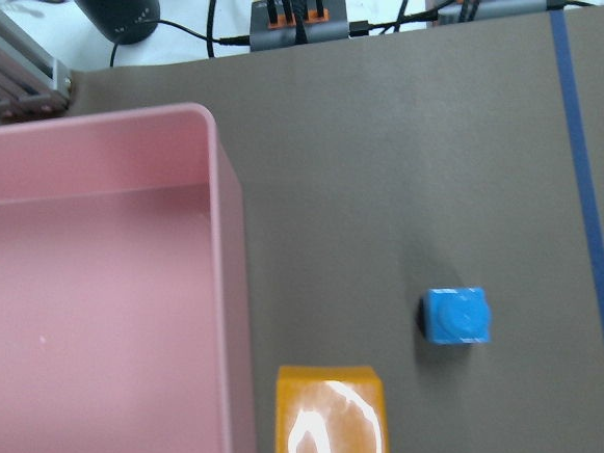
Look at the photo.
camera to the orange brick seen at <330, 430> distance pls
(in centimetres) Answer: Roughly 13.2 cm.
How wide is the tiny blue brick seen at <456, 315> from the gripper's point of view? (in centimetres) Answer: Roughly 3.7 cm.
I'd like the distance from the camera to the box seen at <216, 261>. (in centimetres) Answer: Roughly 24.2 cm.
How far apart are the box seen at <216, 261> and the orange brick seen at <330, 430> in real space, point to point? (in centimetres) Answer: Roughly 12.7 cm.
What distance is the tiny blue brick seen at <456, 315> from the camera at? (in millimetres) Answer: Roughly 265 mm.
